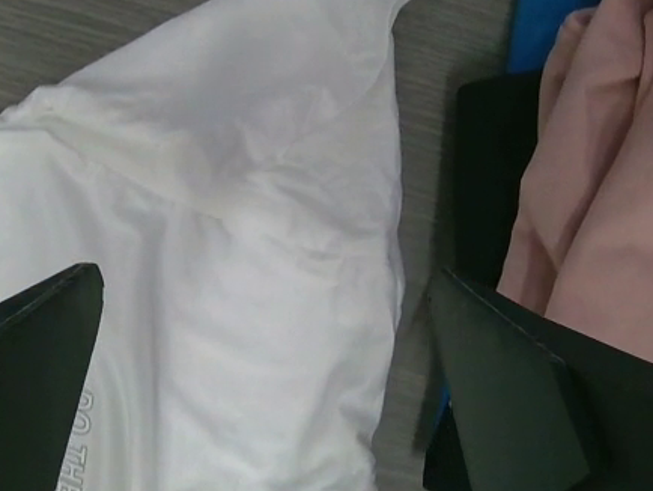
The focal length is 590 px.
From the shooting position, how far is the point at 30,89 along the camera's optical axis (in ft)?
0.828

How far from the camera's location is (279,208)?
27.1 centimetres

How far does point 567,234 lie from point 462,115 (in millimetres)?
67

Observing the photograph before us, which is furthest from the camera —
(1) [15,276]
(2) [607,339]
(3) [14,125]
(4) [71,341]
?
(1) [15,276]

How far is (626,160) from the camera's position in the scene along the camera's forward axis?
215 mm

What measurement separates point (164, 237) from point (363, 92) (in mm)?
112

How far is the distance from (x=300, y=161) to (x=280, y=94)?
0.041m

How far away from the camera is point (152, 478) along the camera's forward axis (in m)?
0.290

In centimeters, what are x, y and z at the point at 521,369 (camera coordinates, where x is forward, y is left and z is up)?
(10.0, -3.1, -2.0)

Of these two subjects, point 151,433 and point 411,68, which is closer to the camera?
point 411,68

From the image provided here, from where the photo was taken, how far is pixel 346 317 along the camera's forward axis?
27.6 cm

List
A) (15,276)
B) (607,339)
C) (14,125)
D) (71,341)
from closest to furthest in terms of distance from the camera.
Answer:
(71,341) < (607,339) < (14,125) < (15,276)

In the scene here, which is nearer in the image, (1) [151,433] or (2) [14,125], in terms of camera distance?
(2) [14,125]

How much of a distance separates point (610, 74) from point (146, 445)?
0.846 feet

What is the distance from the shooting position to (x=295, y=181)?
0.270 metres

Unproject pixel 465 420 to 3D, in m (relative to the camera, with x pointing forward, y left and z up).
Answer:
(0.127, -0.028, -0.036)

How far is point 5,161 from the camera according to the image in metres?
0.253

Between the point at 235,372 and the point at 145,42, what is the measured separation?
0.520 ft

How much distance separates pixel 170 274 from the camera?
10.75 inches

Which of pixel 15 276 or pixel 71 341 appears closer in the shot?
pixel 71 341

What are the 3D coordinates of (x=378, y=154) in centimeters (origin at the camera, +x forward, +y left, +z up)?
(25.5, -2.2, 3.9)

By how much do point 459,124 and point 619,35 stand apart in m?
0.067

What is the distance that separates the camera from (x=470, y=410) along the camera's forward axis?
0.125m
